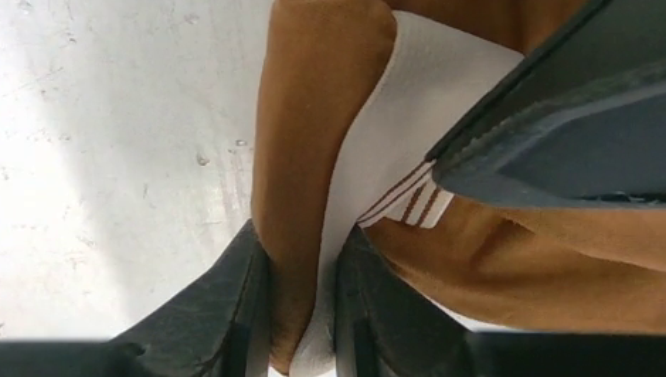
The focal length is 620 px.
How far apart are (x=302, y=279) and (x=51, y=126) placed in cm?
7.5

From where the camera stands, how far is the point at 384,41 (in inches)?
4.03

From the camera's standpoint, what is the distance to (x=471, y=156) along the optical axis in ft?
0.28

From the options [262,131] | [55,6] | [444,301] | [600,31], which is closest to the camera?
[600,31]

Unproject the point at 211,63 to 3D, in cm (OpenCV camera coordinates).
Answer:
(-2.8, -2.8, 13.8)

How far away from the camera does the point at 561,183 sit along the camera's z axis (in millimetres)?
83

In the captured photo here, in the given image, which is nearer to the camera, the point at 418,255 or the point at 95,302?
the point at 418,255

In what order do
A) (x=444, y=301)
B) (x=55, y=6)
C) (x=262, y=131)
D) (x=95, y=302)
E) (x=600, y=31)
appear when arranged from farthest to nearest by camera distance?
(x=95, y=302), (x=444, y=301), (x=55, y=6), (x=262, y=131), (x=600, y=31)

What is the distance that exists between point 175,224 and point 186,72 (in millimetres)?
43

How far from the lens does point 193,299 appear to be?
0.310 ft

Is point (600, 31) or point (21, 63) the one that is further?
point (21, 63)

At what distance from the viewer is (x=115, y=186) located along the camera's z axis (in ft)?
0.51

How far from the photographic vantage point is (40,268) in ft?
0.56

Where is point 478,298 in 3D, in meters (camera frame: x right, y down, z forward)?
(0.035, 0.026, 0.149)

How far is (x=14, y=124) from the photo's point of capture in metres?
0.14

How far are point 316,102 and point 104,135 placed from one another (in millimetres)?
70

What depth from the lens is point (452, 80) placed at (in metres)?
0.11

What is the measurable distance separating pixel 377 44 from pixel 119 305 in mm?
118

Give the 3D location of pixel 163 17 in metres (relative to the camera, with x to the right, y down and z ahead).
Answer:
(-0.037, -0.037, 0.132)

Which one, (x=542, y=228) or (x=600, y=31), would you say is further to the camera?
(x=542, y=228)

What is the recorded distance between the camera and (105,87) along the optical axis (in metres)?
0.14

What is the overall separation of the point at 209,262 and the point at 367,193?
2.60 inches

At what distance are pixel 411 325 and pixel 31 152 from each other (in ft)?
0.36
